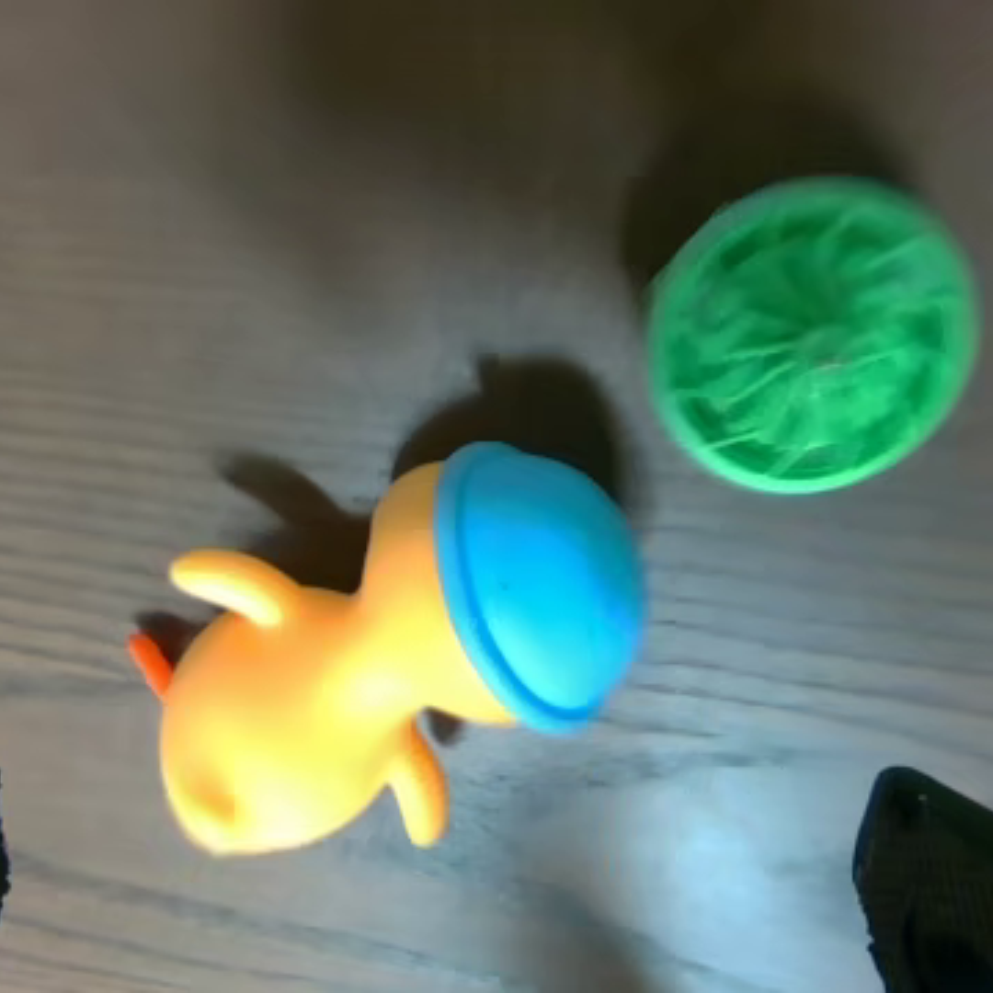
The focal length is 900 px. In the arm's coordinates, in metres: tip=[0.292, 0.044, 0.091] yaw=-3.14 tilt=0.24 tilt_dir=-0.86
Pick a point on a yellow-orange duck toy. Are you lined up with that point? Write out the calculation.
Yellow-orange duck toy: pixel (486, 630)
Where the gripper would land: (460, 622)
Error right in the image: about 0.005 m
Error up in the image: about -0.001 m
Image right, in the arm's axes = (cos(yaw), sin(yaw)) = (cos(-3.14), sin(-3.14)) = (-1.000, -0.002)
Image up, in the arm's axes = (-sin(yaw), cos(yaw)) = (0.002, -1.000)
Move = error right * image right + error up * image up = 0.005 * (-1.000, -0.002) + (-0.001) * (0.002, -1.000) = (-0.005, 0.001) m
Target = tip + move = (0.292, 0.044) + (-0.005, 0.001) = (0.287, 0.045) m
Distance to move = sqrt((-0.005)^2 + 0.001^2) = 0.005 m
Lined up (within 0.02 m)? 0.005 < 0.02, so yes
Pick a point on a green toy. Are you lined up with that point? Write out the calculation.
Green toy: pixel (812, 313)
Where the gripper would land: (460, 622)
Error right in the image: about 0.054 m
Error up in the image: about 0.049 m
Image right, in the arm's axes = (cos(yaw), sin(yaw)) = (cos(-3.14), sin(-3.14)) = (-1.000, -0.002)
Image up, in the arm's axes = (-sin(yaw), cos(yaw)) = (0.002, -1.000)
Move = error right * image right + error up * image up = 0.054 * (-1.000, -0.002) + 0.049 * (0.002, -1.000) = (-0.054, -0.049) m
Target = tip + move = (0.292, 0.044) + (-0.054, -0.049) = (0.238, -0.005) m
Distance to move = sqrt((-0.054)^2 + (-0.049)^2) = 0.073 m
Lined up (within 0.02 m)? 0.073 >= 0.02, so no
